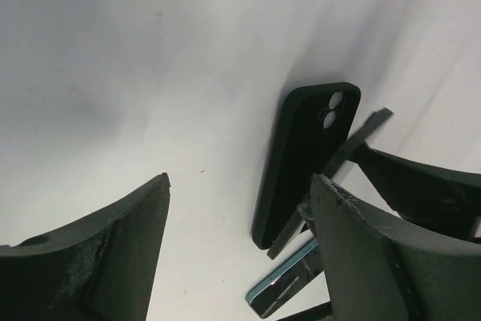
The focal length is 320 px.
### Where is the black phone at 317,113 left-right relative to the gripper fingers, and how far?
57 millimetres to the right or so.

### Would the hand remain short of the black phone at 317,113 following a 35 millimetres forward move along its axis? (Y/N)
Y

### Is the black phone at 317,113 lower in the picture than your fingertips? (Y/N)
N.

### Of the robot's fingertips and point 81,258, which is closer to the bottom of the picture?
Point 81,258 is closer to the bottom edge than the robot's fingertips.

